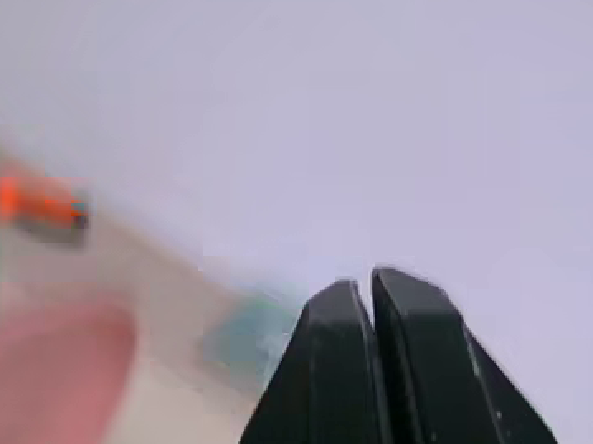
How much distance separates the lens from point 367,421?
0.06 metres

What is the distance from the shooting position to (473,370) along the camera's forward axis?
2.70 inches

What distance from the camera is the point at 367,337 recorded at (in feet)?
0.25

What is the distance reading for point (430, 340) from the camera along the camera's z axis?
0.237ft

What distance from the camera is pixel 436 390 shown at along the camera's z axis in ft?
0.22

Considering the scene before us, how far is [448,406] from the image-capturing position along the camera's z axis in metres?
0.06

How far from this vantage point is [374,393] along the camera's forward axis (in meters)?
0.07

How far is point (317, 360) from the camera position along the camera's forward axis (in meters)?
0.07
